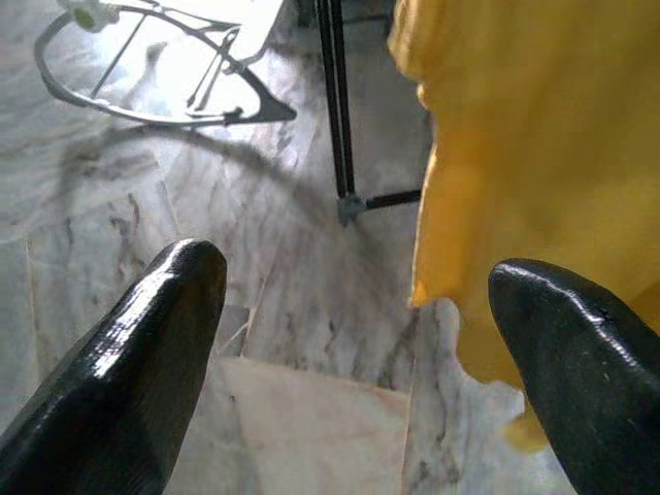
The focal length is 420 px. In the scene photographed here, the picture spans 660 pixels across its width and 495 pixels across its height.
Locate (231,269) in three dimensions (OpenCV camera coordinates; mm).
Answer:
(-194, 45, 796)

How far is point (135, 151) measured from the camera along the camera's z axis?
0.943m

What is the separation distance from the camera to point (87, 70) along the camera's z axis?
3.465 ft

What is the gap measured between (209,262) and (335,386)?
25.15 inches

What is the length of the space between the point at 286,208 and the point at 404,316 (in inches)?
12.76

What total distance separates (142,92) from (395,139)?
639 mm

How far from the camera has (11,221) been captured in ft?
2.827

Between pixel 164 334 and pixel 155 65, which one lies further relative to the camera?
pixel 155 65

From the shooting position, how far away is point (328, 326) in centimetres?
73.7

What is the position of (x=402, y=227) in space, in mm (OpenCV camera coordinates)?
(140, -38, 834)

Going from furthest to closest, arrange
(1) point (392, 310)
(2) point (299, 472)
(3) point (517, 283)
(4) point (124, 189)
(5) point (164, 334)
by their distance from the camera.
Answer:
(4) point (124, 189), (1) point (392, 310), (2) point (299, 472), (3) point (517, 283), (5) point (164, 334)

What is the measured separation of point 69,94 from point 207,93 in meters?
0.307

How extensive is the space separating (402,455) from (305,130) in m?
0.694

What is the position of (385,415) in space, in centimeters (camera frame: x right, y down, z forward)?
(8.4, 27.0, 66.3)

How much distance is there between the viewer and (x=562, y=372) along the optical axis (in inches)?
2.86

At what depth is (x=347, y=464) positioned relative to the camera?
62.9 centimetres

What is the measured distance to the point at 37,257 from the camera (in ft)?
2.693

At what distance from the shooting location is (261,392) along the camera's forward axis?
0.683 meters

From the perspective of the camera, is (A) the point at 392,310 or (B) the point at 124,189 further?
(B) the point at 124,189

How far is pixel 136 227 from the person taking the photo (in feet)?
2.775

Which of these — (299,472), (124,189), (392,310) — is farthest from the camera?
(124,189)

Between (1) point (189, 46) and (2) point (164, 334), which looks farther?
(1) point (189, 46)

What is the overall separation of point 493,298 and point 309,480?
623mm
